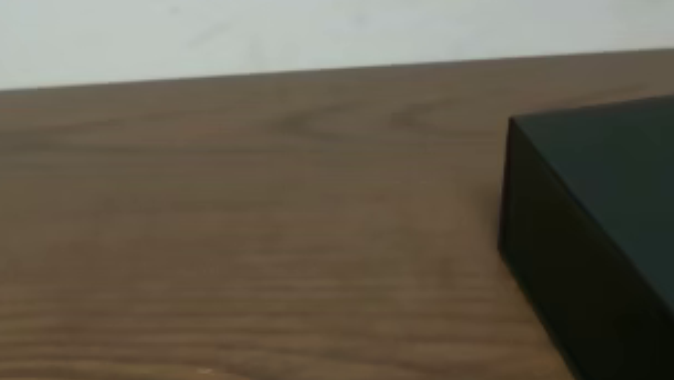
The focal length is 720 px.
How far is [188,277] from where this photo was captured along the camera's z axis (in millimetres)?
391

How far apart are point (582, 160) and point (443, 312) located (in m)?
0.102

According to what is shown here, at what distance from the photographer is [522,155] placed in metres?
0.339

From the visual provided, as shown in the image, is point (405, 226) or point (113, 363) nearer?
point (113, 363)

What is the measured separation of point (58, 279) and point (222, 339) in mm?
110

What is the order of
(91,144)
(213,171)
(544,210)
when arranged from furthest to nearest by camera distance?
(91,144) > (213,171) > (544,210)

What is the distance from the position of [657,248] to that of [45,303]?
0.298 meters

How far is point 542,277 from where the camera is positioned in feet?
1.108

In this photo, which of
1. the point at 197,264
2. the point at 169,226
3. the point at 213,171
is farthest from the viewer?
the point at 213,171

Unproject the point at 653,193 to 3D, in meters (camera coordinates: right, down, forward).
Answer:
(0.126, 0.001, 0.289)

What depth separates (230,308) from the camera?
14.51 inches

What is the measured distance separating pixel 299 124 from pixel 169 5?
0.524ft

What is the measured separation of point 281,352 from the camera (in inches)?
13.43

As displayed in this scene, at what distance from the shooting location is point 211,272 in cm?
39.4

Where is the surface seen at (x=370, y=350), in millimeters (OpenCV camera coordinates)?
(15, 75, 340)

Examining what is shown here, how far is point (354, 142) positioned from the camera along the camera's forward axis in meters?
0.510

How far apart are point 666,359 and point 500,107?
32.5 centimetres

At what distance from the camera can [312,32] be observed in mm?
599

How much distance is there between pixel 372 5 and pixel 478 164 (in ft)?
0.618

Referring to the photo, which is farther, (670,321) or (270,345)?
(270,345)

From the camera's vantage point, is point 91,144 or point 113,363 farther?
point 91,144

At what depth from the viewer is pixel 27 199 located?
1.532 ft

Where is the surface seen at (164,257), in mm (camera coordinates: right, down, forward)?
(-98, 38, 408)
